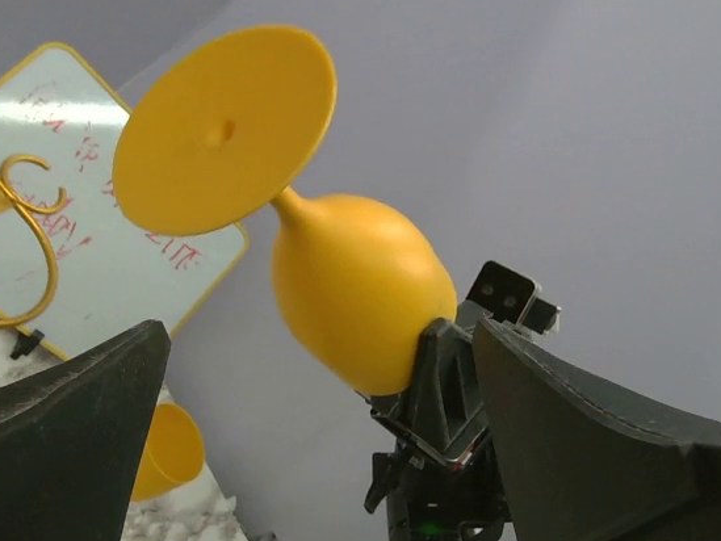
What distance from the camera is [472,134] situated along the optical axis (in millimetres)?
705

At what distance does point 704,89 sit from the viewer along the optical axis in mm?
625

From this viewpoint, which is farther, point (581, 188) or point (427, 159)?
point (427, 159)

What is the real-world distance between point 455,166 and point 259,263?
33.2 centimetres

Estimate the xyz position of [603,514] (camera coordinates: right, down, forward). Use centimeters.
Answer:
(3.7, 3.7, 7.8)

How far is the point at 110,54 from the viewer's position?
749 mm

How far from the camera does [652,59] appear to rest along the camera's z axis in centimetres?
63.8

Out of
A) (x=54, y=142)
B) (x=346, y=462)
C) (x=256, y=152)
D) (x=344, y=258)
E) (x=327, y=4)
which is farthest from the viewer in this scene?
(x=346, y=462)

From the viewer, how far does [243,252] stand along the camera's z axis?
2.450ft

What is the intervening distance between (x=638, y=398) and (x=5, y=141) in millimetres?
653

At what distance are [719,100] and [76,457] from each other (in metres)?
0.75

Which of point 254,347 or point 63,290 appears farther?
point 254,347

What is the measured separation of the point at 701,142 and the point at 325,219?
0.62 metres

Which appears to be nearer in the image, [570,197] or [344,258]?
[344,258]

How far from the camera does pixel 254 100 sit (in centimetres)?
14.6

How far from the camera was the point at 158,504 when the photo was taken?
0.66 meters

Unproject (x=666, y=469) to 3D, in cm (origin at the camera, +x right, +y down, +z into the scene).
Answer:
(3.7, 2.4, 6.3)

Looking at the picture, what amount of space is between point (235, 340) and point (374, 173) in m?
0.35

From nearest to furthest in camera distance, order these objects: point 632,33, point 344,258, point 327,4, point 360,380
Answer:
point 344,258 → point 360,380 → point 632,33 → point 327,4

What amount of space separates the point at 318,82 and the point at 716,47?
2.233ft

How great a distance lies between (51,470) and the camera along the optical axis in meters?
0.09

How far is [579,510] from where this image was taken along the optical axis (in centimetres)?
8.6

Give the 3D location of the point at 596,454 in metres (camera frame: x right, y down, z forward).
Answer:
(0.036, 0.028, 0.080)
